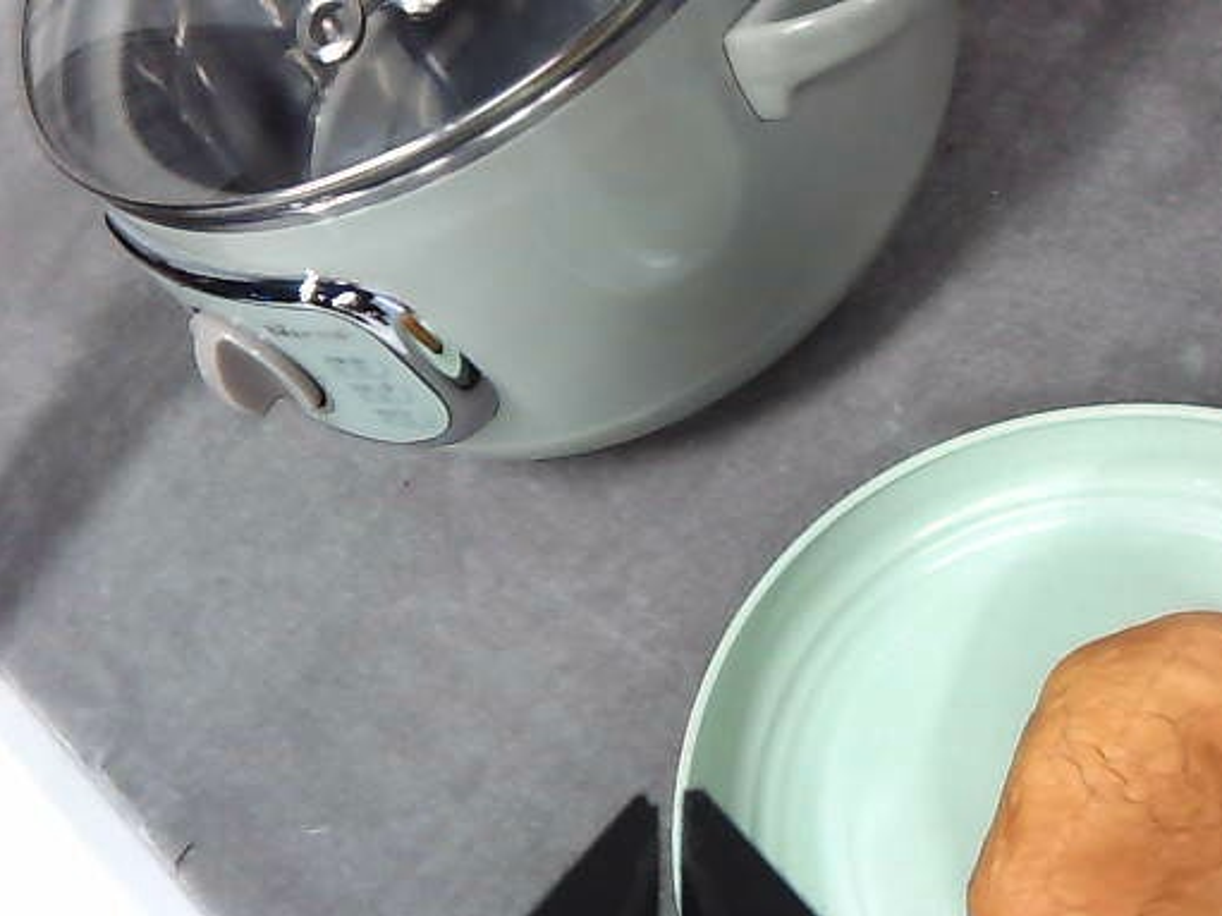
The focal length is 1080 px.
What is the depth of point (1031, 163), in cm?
32.9
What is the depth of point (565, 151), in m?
0.229
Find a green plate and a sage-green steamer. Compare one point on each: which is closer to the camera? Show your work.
Green plate: pixel (886, 623), depth ≈ 28.5 cm
Sage-green steamer: pixel (577, 266), depth ≈ 25.4 cm
Compare the depths: 25.4 < 28.5
Answer: sage-green steamer
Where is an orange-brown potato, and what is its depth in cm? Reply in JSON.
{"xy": [1146, 821], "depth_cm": 20.1}
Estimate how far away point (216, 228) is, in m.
0.251
